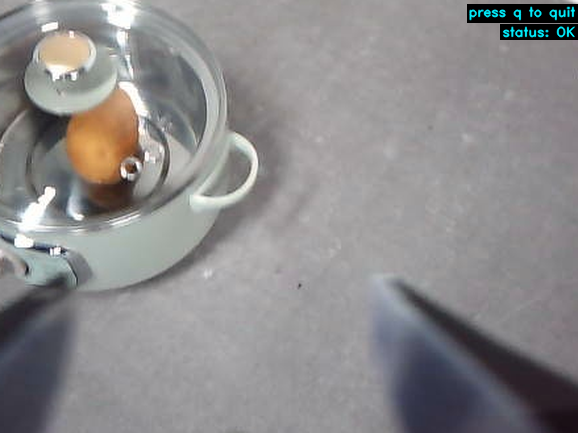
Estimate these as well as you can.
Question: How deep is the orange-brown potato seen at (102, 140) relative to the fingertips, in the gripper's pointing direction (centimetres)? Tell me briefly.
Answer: Approximately 36.2 cm.

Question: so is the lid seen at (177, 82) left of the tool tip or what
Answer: Yep.

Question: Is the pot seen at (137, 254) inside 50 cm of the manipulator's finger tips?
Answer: Yep.

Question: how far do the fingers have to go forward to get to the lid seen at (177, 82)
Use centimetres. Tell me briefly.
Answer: Approximately 41.9 cm.

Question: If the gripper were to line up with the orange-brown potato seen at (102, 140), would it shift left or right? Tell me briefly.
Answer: Left, judging by the image.

